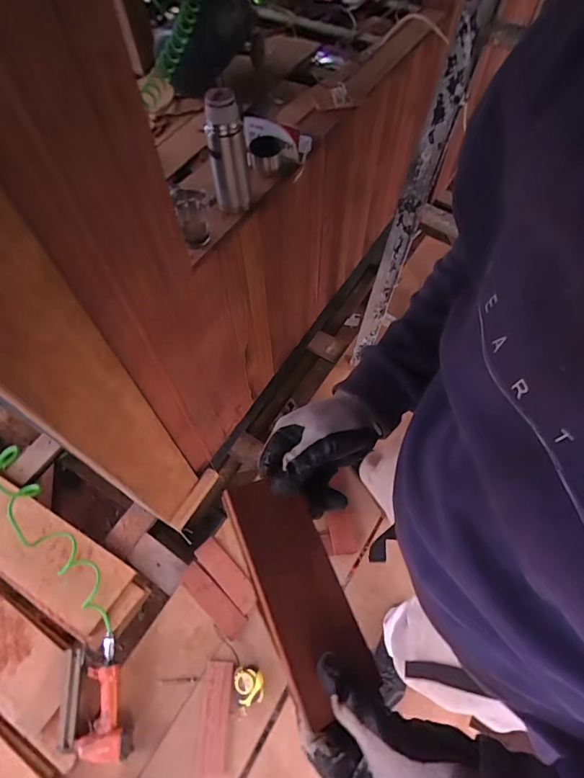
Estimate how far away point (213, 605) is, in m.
1.147
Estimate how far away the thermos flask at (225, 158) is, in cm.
76.8
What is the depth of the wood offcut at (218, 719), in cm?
102.7
